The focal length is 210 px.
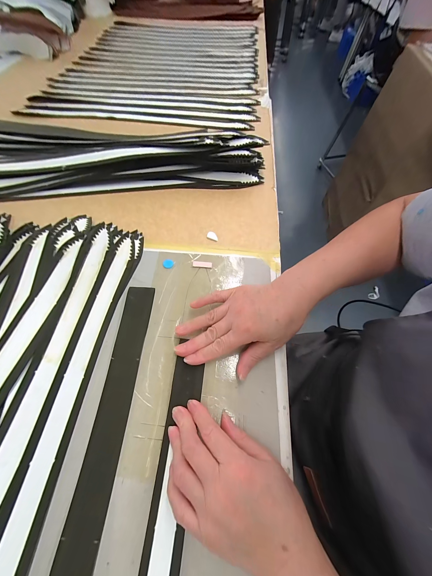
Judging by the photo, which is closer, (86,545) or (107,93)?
(86,545)

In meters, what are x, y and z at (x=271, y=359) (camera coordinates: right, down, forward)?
(0.069, 0.092, 0.262)

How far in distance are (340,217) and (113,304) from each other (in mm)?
1483

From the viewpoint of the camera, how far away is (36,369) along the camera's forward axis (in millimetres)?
219

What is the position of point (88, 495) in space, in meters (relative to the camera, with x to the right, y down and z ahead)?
(-0.126, 0.205, 0.194)

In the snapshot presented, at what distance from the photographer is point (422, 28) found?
0.920 metres

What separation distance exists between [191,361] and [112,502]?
0.495ft

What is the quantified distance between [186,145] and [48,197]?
270 mm

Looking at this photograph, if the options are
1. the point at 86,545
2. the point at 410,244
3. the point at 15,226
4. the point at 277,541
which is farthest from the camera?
the point at 15,226

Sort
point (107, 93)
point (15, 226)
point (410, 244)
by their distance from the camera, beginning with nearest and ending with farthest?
point (410, 244)
point (15, 226)
point (107, 93)

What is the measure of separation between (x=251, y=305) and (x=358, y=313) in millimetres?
405

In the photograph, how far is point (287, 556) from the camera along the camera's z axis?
14.5 centimetres

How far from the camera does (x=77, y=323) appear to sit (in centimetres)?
25.8

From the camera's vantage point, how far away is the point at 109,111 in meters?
0.561

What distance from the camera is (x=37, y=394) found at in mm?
213

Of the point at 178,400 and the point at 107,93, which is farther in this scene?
the point at 107,93

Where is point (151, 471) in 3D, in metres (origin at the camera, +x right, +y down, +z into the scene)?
(-0.067, 0.191, 0.206)

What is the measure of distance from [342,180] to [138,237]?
4.907ft

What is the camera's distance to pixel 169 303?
300mm

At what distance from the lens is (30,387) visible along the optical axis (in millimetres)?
211

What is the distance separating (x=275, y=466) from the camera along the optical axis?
7.33 inches

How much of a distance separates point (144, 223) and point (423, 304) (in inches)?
15.85

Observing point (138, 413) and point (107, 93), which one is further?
point (107, 93)
